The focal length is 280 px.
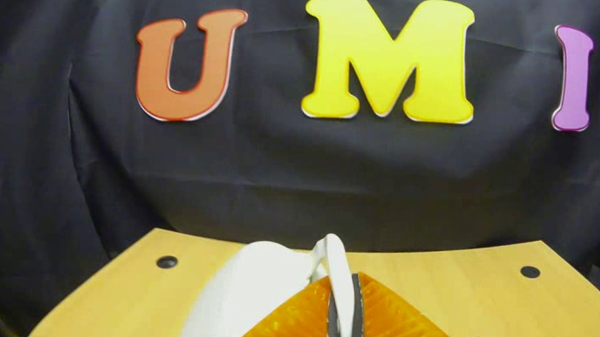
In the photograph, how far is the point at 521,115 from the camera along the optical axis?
1.359ft

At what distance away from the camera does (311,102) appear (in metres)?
0.495

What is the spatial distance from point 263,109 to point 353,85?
18.1 cm

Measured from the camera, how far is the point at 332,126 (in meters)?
0.499

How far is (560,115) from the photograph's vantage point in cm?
38.5

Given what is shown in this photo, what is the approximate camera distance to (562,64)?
347 millimetres

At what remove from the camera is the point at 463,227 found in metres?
0.520

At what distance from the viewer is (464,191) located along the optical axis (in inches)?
19.33

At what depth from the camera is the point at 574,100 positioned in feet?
1.181

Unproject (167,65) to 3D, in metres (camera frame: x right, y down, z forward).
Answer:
(-0.323, -0.263, 0.539)

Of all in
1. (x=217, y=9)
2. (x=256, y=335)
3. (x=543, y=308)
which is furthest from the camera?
(x=217, y=9)

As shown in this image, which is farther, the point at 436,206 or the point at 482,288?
the point at 436,206

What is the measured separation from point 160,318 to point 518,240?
830 mm

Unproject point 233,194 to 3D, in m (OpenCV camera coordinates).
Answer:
(-0.147, 0.065, 0.583)

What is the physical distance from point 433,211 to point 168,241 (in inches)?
24.86

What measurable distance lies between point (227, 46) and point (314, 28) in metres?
0.186

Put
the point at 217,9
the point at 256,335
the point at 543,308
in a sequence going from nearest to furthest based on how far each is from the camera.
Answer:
the point at 256,335
the point at 543,308
the point at 217,9

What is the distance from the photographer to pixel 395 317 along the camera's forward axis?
0.272 feet

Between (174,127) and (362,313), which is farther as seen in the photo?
(174,127)

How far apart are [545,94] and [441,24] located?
0.968 ft

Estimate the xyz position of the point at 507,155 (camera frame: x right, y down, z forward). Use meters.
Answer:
(0.433, -0.030, 0.446)

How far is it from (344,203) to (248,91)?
0.324 m

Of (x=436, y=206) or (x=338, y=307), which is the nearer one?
(x=338, y=307)
